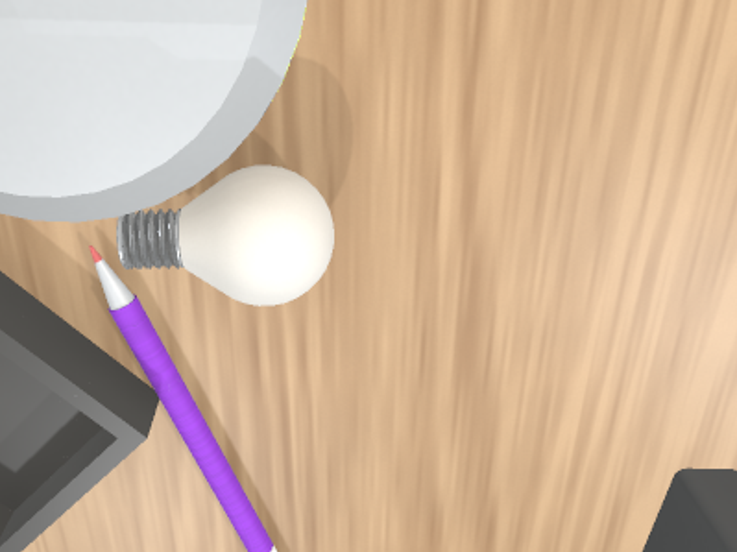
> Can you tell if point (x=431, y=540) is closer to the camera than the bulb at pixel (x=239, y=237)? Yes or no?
No.
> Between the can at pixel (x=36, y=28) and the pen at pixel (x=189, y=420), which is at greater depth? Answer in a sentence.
Of the pair the can at pixel (x=36, y=28) and the pen at pixel (x=189, y=420), the one farther out is the pen.
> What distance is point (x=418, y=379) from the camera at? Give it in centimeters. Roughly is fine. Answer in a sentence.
In this image, the depth of point (x=418, y=379) is roughly 24 cm.
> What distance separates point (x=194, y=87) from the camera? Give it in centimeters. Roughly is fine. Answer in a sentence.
The z-distance from the camera to point (x=194, y=87) is 6 cm.
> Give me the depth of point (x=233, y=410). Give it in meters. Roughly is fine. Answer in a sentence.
Point (x=233, y=410) is at a depth of 0.24 m.
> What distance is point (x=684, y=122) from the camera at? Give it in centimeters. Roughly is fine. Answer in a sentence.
The z-distance from the camera to point (x=684, y=122) is 21 cm.
